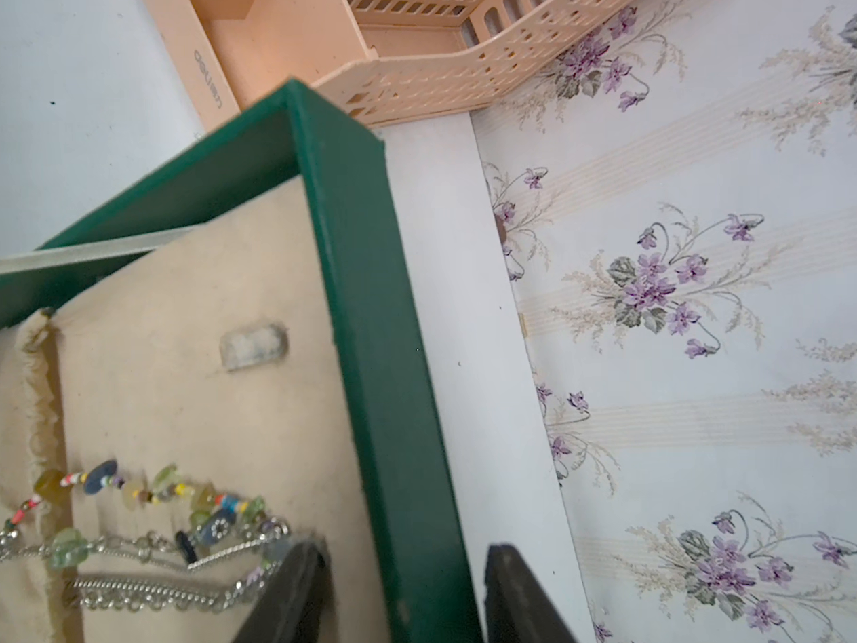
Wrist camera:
How far do the arm's fingertips sit from the peach file organizer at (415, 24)?
Options: 28.9 centimeters | 18.7 centimeters | 12.1 centimeters | 44.7 centimeters
-> 44.7 centimeters
